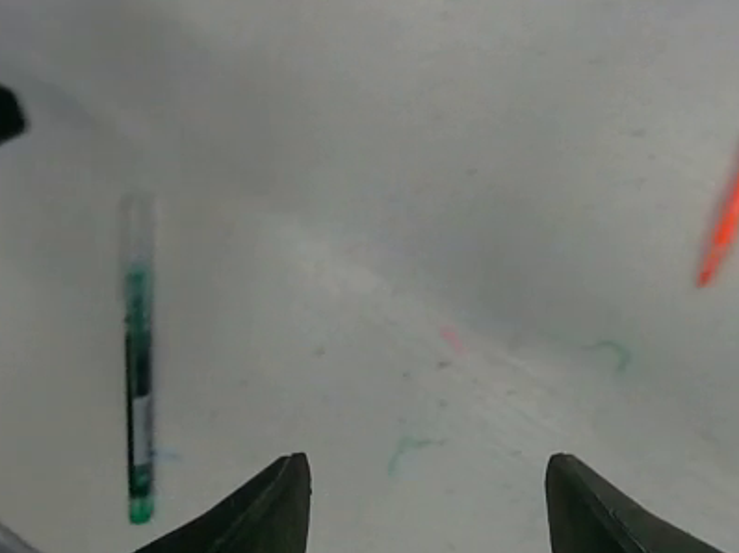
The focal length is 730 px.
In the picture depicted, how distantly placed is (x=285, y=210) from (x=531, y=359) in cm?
11.1

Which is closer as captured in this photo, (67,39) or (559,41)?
(559,41)

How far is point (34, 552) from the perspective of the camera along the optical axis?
348mm

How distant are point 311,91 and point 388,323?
9.2cm

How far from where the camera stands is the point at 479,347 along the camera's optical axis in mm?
273

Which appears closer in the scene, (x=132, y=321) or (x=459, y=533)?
(x=459, y=533)

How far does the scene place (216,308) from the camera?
0.304m

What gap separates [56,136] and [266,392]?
137 millimetres

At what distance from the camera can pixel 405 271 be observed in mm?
279

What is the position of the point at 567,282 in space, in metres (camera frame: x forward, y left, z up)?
(0.261, -0.072, -0.002)

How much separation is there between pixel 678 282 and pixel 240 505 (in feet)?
0.629

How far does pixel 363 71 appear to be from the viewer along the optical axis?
27.5cm

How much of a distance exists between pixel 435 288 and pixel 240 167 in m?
0.090

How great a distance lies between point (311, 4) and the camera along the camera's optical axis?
0.278 meters

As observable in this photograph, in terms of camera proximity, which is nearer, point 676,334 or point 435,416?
point 676,334

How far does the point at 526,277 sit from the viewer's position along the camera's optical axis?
265mm

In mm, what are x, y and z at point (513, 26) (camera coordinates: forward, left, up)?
(257, -50, 87)

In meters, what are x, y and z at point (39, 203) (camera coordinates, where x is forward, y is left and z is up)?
(0.322, 0.138, 0.030)

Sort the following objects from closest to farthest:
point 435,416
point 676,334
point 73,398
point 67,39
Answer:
point 676,334, point 435,416, point 67,39, point 73,398

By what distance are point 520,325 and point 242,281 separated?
4.42 inches

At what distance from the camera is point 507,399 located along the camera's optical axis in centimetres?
27.2

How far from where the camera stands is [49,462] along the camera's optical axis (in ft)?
1.112

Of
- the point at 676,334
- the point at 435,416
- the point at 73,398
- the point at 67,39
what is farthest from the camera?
the point at 73,398
